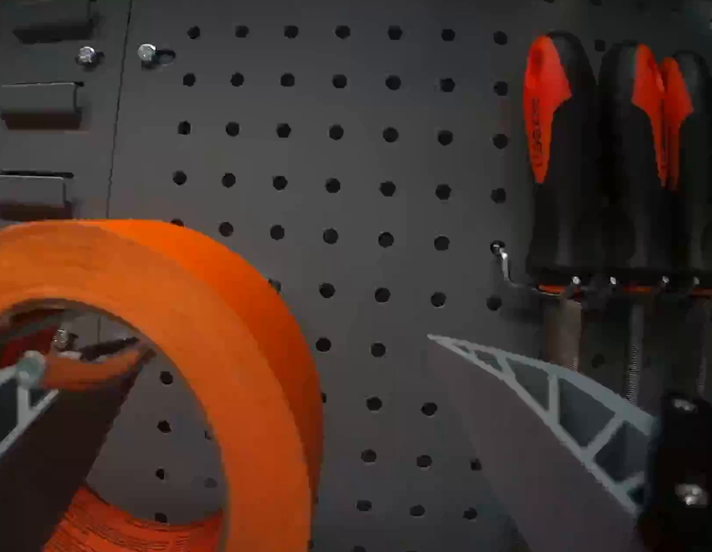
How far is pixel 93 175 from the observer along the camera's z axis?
19.3cm

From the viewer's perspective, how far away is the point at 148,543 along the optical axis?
0.118 m

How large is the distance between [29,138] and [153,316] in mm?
192

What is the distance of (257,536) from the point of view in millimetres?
85

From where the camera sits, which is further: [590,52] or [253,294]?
[590,52]

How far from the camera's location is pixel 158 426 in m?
0.203

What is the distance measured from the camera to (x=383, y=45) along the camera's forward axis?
192 mm

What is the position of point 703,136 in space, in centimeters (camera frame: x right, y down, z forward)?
(15.1, -5.6, 16.8)

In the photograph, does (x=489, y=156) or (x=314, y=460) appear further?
(x=489, y=156)

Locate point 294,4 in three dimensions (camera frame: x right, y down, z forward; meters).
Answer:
(-0.027, -0.133, 0.190)

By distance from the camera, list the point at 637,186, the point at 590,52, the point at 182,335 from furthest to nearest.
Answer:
the point at 590,52, the point at 637,186, the point at 182,335

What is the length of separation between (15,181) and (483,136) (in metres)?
0.240

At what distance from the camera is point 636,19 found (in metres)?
0.193

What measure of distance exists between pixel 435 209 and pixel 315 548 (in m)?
0.174

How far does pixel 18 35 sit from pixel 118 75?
75 mm

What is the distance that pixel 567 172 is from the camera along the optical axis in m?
0.167

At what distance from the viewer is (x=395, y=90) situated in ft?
0.635
